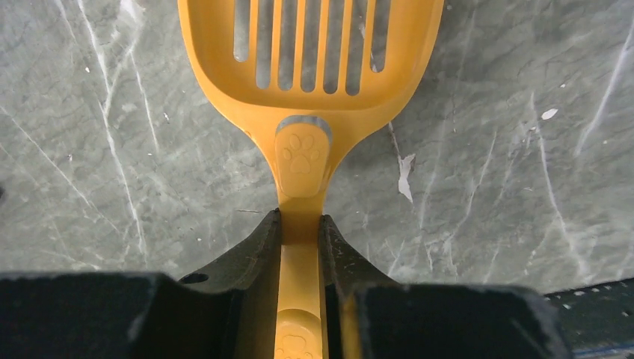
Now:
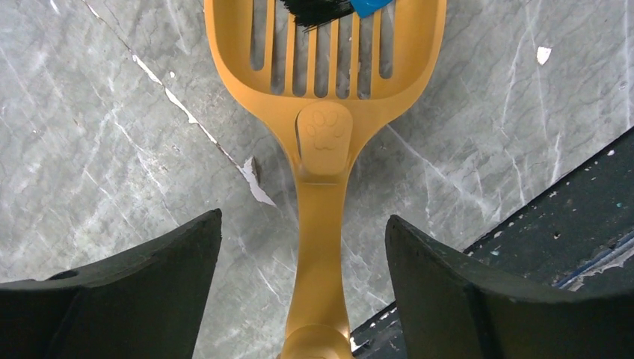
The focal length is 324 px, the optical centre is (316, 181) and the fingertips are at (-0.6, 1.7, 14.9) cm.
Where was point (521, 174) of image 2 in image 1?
[631, 255]
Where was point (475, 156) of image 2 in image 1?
[602, 226]
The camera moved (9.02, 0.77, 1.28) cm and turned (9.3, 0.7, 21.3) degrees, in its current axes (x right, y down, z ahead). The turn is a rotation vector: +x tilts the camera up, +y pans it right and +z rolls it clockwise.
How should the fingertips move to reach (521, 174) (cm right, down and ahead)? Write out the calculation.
Same point in image 1: (631, 255)
Lens distortion: small
Corrected for the turn = (631, 255) rotated by (-9.3, -0.7, -21.3) degrees = (645, 187)
Parallax in x = 645 - 521 = 124 px
Pixels from centre = 645 - 316 = 329 px
Depth = (focal length × move right - pixels from centre × move ahead) / parallax = (324 × 9.02 - 329 × 1.28) / 124 = (2922.48 - 421.12) / 124 = 2501.36 / 124 = 20.2 cm
Right of the camera ≈ 13.0 cm
Down from the camera ≈ -0.4 cm
Offset = (right, down, depth) - fingertips = (13.0, -0.4, 20.2) - (-0.6, 1.7, 14.9) = (13.6, -2.1, 5.3) cm
Between the fingers? no
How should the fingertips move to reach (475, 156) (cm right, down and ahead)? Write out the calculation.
Same point in image 1: (602, 226)
Lens distortion: small
Corrected for the turn = (602, 226) rotated by (-9.3, -0.7, -21.3) degrees = (604, 171)
Parallax in x = 604 - 475 = 129 px
Pixels from centre = 604 - 316 = 288 px
Depth = (focal length × move right - pixels from centre × move ahead) / parallax = (324 × 9.02 - 288 × 1.28) / 129 = (2922.48 - 368.64) / 129 = 2553.84 / 129 = 19.8 cm
Right of the camera = (x - centre x) × depth / focal length = (475 - 316) × 19.8 / 324 = 9.7 cm
Down from the camera = (y - centre y) × depth / focal length = (156 - 181) × 19.8 / 324 = -1.5 cm
Offset = (right, down, depth) - fingertips = (9.7, -1.5, 19.8) - (-0.6, 1.7, 14.9) = (10.3, -3.2, 4.9) cm
Between the fingers? no
